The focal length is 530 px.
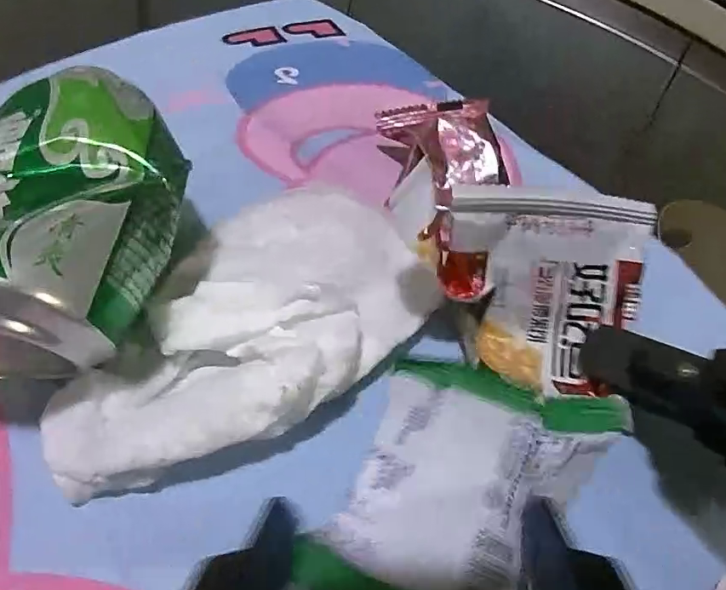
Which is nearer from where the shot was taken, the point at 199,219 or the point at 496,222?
the point at 496,222

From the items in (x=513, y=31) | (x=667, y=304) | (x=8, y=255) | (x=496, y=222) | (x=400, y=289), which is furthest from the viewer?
(x=513, y=31)

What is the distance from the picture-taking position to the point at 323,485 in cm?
13.0

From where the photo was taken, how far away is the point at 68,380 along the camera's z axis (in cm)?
12.6

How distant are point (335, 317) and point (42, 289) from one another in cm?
7.7

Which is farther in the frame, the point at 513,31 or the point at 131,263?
the point at 513,31

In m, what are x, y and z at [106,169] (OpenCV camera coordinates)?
(-0.068, -0.035, 0.125)

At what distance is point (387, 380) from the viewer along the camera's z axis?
0.155 metres

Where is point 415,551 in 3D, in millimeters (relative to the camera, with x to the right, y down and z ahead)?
(12, 63, 117)

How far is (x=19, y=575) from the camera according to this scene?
0.317 ft

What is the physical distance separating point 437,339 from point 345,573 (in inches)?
3.22

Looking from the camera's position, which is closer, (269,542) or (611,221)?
(269,542)

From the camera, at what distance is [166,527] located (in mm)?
115

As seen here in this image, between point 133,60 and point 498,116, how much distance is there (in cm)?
42.2

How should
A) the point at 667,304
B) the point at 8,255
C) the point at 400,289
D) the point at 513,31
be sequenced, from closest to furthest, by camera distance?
the point at 8,255
the point at 400,289
the point at 667,304
the point at 513,31

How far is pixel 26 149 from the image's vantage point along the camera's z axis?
0.125 m

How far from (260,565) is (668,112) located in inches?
22.12

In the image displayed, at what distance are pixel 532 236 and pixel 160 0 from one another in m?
0.804

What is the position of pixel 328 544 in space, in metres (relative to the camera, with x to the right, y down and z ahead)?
(-0.010, 0.061, 0.119)

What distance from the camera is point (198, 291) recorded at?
14.2 centimetres

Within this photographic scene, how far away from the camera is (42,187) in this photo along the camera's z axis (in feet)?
0.396

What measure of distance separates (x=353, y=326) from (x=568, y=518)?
0.085m

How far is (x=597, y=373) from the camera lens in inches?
5.57
